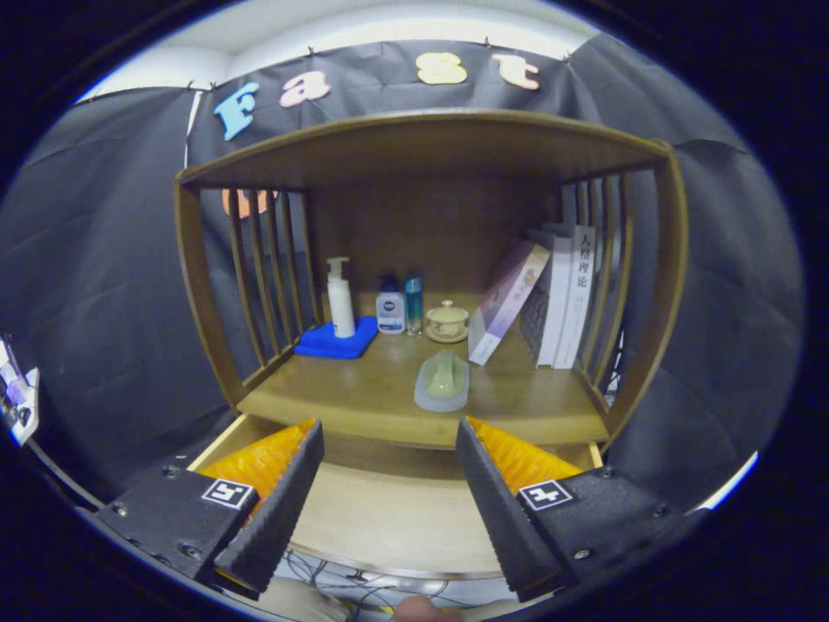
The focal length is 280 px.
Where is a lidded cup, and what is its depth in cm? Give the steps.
Location: (447, 321)
Endpoints: (425, 320), (467, 322)
Span in the image = √((467 − 425)² + (322 − 320)²) = 42 px
Physical span ≈ 8.3 cm
Distance = focal length × physical span ÷ span in the image = 280 × 8.3 ÷ 42 = 55.3 cm
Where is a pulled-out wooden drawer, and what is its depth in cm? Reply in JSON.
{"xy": [380, 518], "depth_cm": 27.4}
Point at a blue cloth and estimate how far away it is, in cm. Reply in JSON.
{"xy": [331, 343], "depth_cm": 52.3}
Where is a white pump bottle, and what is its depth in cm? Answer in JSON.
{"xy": [339, 298], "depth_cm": 55.0}
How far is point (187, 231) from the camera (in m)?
0.261
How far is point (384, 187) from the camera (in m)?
0.518
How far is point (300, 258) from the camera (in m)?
0.589
